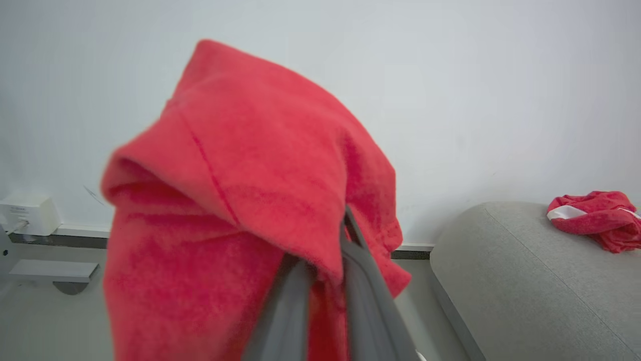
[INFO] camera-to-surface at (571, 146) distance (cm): 70
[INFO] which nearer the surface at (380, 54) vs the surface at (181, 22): surface at (181, 22)
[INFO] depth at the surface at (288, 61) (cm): 49
